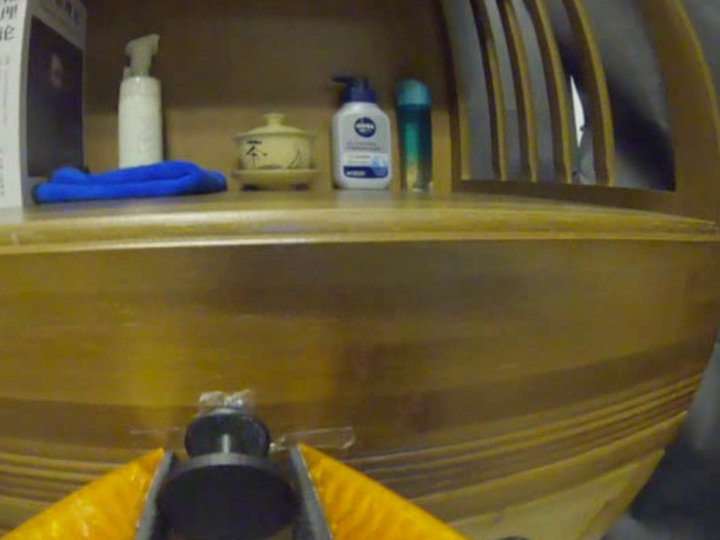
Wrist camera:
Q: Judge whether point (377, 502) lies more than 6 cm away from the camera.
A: Yes
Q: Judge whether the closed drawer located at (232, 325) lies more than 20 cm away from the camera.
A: No
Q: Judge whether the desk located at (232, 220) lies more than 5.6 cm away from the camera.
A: Yes
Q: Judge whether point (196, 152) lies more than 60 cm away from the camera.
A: No
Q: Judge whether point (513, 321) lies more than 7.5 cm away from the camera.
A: Yes
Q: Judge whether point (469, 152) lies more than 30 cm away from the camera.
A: Yes
